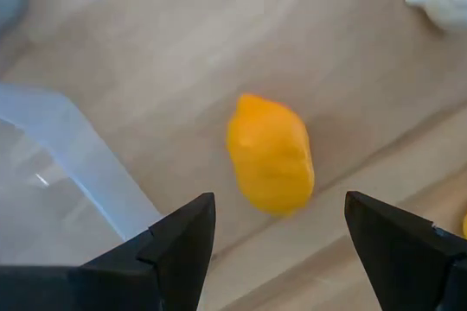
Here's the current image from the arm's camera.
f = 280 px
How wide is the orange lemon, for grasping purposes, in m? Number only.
0.045
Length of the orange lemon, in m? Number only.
0.072
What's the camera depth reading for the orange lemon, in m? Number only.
0.151
